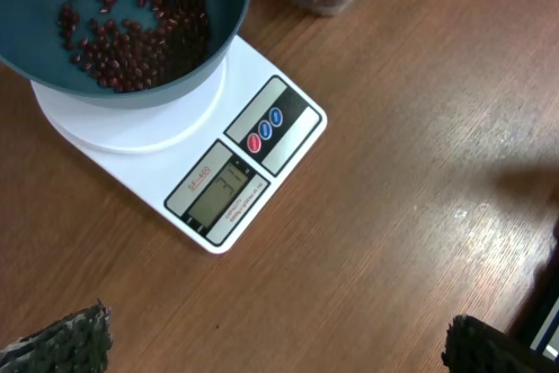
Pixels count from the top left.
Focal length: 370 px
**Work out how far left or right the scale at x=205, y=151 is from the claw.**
Left by 62 mm.

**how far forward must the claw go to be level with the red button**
220 mm.

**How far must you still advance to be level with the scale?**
207 mm.

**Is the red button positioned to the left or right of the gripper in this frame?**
Left.

